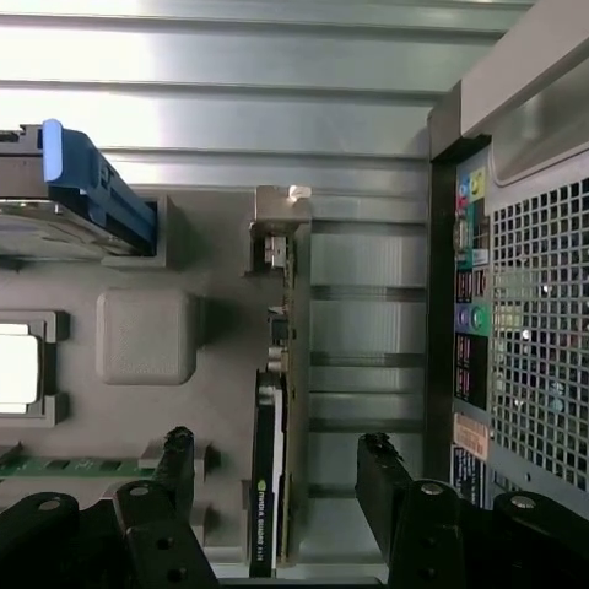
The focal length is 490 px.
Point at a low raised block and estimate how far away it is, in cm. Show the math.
Position in the image: (145, 336)
Edge pixels: (95, 335), (197, 338)
Size in the image = √((197 - 95)² + (338 - 335)²) = 102 px
Real size ≈ 3.0 cm
Depth = focal length · real size / size in the image = 490 · 3.0 / 102 = 14.4 cm
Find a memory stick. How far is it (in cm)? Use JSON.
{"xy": [61, 465], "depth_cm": 26.9}
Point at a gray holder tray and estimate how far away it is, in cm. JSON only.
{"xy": [220, 281], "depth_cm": 28.4}
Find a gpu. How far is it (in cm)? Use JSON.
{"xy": [282, 368], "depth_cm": 20.9}
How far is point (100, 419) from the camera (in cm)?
28.1
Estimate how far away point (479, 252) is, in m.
0.246
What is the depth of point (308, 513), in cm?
28.8
